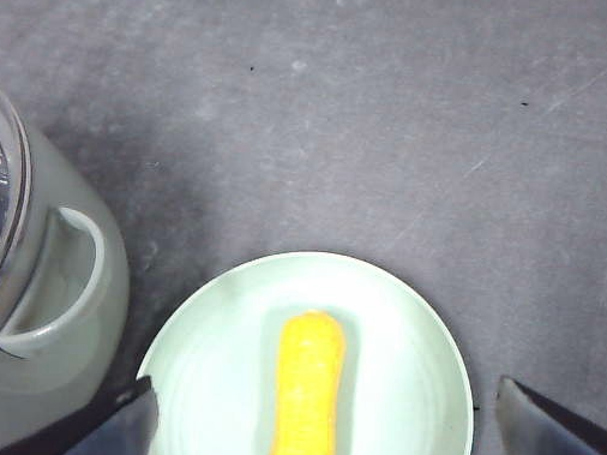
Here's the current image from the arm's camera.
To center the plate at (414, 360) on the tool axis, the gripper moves 0.055 m right and 0.094 m down.
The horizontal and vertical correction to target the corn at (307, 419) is 0.010 m left and 0.104 m down.
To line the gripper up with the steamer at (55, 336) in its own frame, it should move 0.121 m left and 0.037 m down.
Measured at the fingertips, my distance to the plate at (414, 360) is 0.213 m.
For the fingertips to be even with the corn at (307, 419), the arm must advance 0.135 m.
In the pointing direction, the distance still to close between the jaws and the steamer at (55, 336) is 0.104 m.
